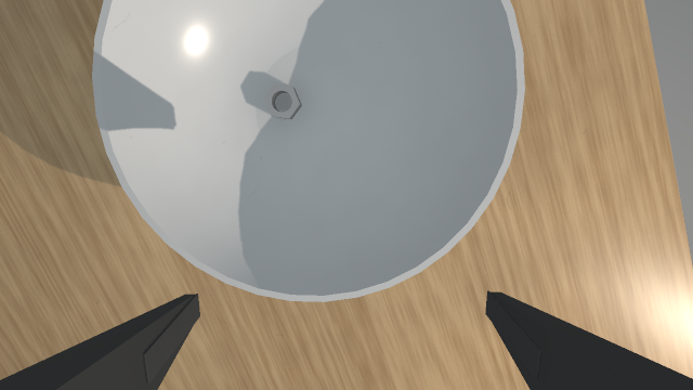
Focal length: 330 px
Input: nearer the camera? the nut at (275, 94) or the surface at (168, 258)
Answer in a sentence.
Output: Weighing the nut at (275, 94) against the surface at (168, 258) for camera distance, the nearer is the nut at (275, 94).
Input: nearer the camera? the bowl at (324, 172) or the surface at (440, 24)
Answer in a sentence.
Output: Weighing the bowl at (324, 172) against the surface at (440, 24) for camera distance, the nearer is the surface at (440, 24).
Input: nearer the camera? the surface at (452, 270) or the surface at (678, 73)
Answer in a sentence.
Output: Weighing the surface at (452, 270) against the surface at (678, 73) for camera distance, the nearer is the surface at (452, 270).
